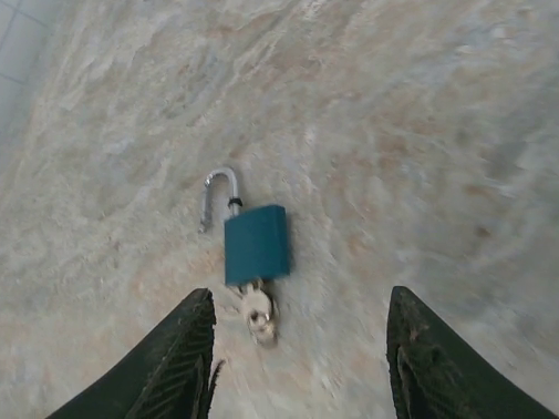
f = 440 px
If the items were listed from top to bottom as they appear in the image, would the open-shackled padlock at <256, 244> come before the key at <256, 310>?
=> yes
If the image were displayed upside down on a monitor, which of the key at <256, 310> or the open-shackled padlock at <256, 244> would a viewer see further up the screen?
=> the key
